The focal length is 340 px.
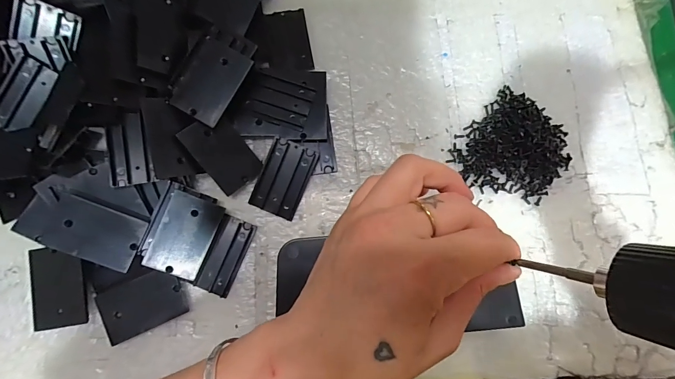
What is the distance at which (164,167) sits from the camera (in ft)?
0.774

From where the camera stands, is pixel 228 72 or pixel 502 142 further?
pixel 502 142

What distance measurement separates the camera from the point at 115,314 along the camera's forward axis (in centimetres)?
23.4

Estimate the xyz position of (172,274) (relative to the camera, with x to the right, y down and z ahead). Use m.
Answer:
(-0.114, 0.059, 0.235)

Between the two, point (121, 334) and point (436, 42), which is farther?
point (436, 42)

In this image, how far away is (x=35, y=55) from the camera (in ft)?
0.748

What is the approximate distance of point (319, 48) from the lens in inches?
10.90

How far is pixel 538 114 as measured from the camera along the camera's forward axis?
0.270m

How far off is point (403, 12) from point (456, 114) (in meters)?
0.099

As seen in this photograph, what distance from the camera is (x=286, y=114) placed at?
0.837 feet

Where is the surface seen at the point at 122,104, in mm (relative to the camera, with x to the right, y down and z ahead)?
(-146, -58, 229)

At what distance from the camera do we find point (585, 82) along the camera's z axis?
0.916ft

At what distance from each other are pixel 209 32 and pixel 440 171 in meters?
0.192

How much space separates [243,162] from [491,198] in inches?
7.62

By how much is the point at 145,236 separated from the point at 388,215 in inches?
6.94

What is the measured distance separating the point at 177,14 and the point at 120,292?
201 mm

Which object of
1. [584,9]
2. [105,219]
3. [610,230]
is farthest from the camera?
[584,9]

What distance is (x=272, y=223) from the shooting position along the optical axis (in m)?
0.254

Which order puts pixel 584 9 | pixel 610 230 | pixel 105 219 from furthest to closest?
pixel 584 9
pixel 610 230
pixel 105 219

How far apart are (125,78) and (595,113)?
1.169 ft

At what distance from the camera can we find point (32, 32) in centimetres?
22.6

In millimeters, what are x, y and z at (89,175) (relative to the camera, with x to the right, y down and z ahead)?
(-169, -9, 231)

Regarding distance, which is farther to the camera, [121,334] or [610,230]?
[610,230]
